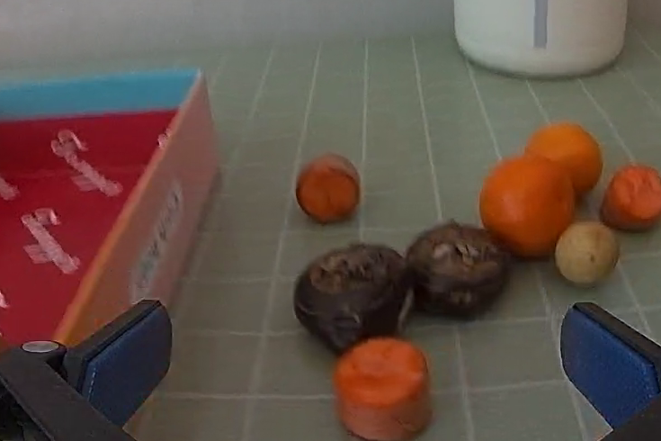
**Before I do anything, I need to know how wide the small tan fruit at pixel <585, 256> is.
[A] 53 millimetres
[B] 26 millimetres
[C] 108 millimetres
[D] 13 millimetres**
B

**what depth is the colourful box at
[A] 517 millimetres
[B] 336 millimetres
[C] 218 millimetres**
B

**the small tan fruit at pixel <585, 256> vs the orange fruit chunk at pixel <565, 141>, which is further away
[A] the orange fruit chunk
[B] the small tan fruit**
A

